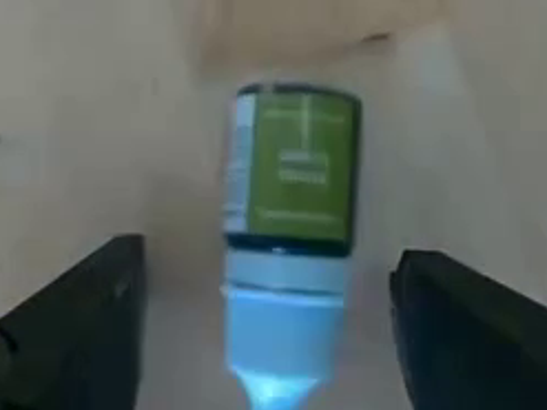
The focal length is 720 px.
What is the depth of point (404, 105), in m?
0.12
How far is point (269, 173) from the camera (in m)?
0.10
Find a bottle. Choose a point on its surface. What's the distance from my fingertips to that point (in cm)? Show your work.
Where the fingertips would meet: at (274, 271), depth ≈ 11.0 cm
Bottle: at (293, 251), depth ≈ 10.4 cm
Forward = object depth - fingertip depth = 10.4 - 11.0 = -0.6 cm
Right of the fingertips ≈ 0.2 cm
Down from the fingertips ≈ -0.4 cm
Distance = √(forward² + right² + down²) = √((-0.6)² + 0.2² + (-0.4)²) = 0.7 cm
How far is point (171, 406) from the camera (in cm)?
11.5
